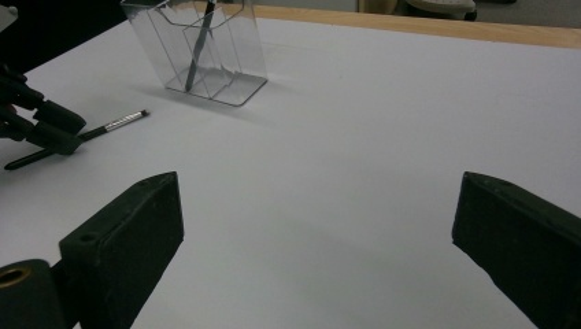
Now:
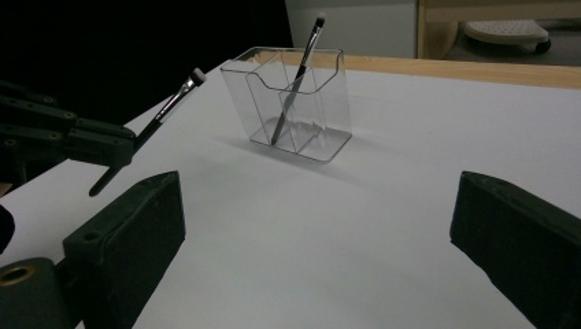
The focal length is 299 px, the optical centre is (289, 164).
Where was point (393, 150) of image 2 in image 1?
[306, 93]
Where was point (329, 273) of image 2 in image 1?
[230, 206]
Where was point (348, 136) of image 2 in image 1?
[263, 81]
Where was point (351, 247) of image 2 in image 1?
[254, 182]
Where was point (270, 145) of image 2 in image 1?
[185, 92]
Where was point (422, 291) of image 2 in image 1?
[313, 214]
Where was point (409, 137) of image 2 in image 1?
[321, 82]
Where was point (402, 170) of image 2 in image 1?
[310, 111]
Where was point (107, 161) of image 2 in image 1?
moved
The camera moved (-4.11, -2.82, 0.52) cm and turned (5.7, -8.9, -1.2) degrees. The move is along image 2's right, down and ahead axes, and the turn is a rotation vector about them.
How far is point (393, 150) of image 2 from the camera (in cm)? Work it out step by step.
In image 1: (306, 93)
Lens distortion: small
Without the rotation = (306, 93) rotated by (-5.7, 8.9, 1.2) degrees = (354, 124)
Parallax in x = 354 - 393 = -39 px
Pixels from centre = 354 - 289 = 65 px
Depth = (focal length · move right - pixels from centre · move ahead) / parallax = (299 · (-4.11) - 65 · 0.52) / (-39) = (-1228.89 - 33.8) / (-39) = -1262.69 / (-39) = 32.4 cm
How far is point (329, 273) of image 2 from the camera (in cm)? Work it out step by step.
In image 1: (230, 206)
Lens distortion: small
Without the rotation = (230, 206) rotated by (-5.7, 8.9, 1.2) degrees = (275, 235)
Parallax in x = 275 - 329 = -54 px
Pixels from centre = 275 - 289 = -14 px
Depth = (focal length · move right - pixels from centre · move ahead) / parallax = (299 · (-4.11) - (-14) · 0.52) / (-54) = (-1228.89 - (-7.28)) / (-54) = -1221.61 / (-54) = 22.6 cm
